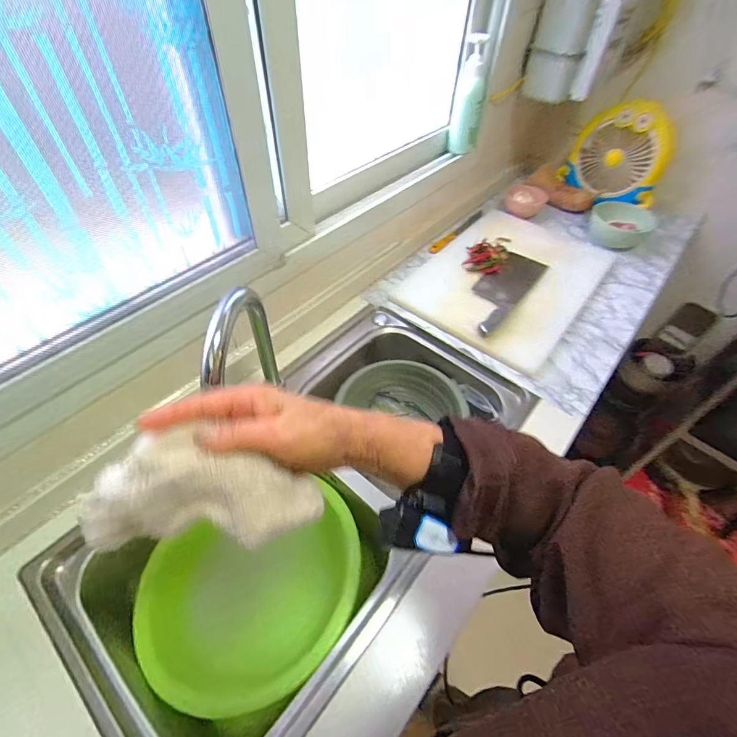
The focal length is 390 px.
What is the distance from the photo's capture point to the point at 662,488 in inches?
51.35

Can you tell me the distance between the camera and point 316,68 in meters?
0.81

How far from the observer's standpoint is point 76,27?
345 mm

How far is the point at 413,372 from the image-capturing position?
837 millimetres

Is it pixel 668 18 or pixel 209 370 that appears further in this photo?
pixel 668 18

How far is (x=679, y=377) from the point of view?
3.997 ft

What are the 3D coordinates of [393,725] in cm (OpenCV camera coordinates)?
(3.2, 45.3, 49.6)

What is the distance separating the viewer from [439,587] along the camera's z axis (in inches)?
21.29

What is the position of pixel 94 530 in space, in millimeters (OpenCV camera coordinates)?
(-190, 112, 266)

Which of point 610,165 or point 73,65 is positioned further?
point 610,165

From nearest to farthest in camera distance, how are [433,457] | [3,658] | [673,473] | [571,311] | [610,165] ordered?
[433,457], [3,658], [571,311], [610,165], [673,473]

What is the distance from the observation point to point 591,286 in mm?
904

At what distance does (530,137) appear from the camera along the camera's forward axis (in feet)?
3.77

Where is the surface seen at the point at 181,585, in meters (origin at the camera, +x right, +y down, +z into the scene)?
(-0.275, 0.319, 0.568)

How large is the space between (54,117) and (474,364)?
704 millimetres

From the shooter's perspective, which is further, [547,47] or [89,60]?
[547,47]

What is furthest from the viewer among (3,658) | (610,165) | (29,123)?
(610,165)

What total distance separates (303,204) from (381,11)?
0.49 meters

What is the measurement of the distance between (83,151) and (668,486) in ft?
5.48

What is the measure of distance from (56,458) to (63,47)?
0.50 m

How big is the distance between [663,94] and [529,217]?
1.287 feet

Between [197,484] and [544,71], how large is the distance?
114.1 cm

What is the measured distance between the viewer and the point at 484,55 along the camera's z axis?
0.83 m
